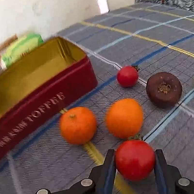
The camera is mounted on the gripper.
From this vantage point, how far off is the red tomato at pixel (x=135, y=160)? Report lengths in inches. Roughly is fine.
Around 4in.
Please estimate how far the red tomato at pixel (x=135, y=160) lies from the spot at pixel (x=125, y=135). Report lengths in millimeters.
44mm or so.
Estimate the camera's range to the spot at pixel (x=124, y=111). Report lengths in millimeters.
The spot at pixel (x=124, y=111) sits about 135mm away.
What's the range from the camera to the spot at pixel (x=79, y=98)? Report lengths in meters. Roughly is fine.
Estimated at 0.22m.
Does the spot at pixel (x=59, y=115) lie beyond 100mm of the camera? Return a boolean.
true
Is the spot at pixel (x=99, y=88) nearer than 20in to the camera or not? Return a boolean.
true
